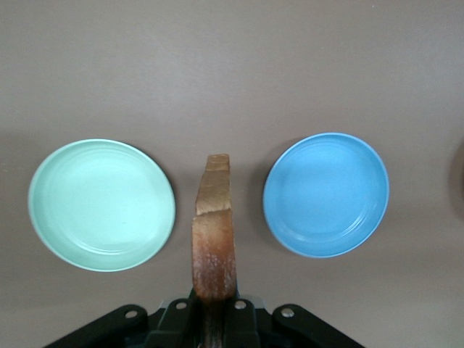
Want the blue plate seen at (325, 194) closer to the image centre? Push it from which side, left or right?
right

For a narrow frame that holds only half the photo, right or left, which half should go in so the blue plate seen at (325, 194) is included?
right

